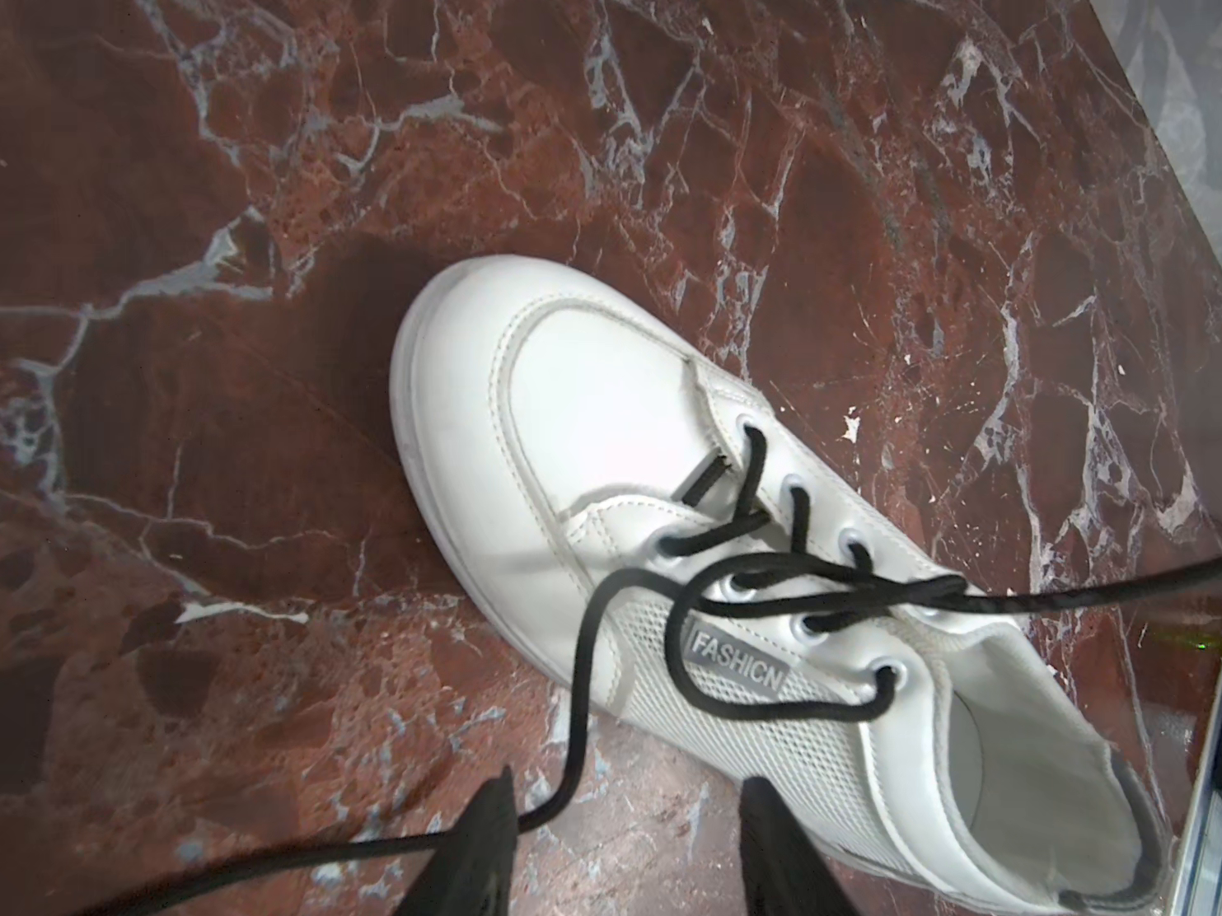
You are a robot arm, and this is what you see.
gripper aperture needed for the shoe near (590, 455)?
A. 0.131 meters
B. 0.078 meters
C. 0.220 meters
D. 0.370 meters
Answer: B.
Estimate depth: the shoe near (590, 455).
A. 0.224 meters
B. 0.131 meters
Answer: B.
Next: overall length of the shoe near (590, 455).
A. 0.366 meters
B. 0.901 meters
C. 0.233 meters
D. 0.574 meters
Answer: C.
